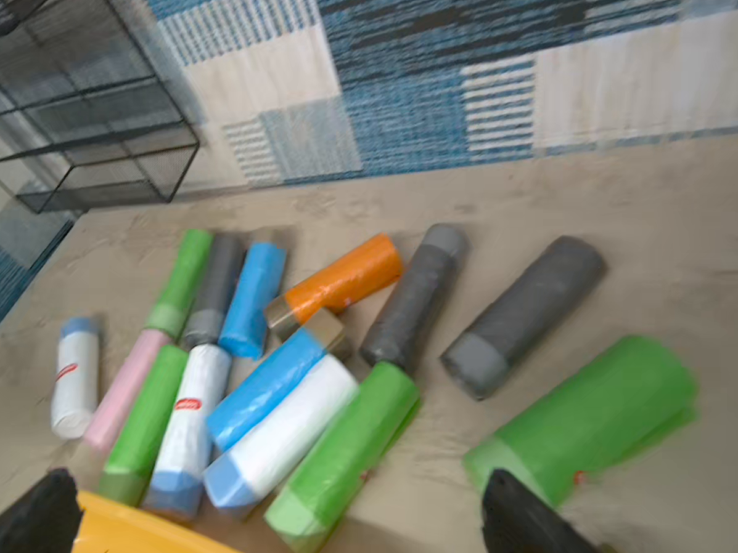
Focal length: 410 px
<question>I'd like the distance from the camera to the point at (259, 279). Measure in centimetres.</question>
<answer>About 47.2 cm.</answer>
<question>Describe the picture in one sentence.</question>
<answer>Colourful rolls in green, blue, white, grey, orange and pink lie scattered on a beige surface, with a blue and white patterned cloth and a black wire rack behind them.</answer>
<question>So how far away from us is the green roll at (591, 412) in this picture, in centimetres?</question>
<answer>Somewhere near 31.3 cm.</answer>
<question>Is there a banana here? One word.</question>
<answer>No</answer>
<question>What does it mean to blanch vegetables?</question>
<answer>Boil briefly, then cool in ice water</answer>
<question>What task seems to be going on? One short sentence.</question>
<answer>A gripper seems to be picking up or sorting colourful rolls.</answer>
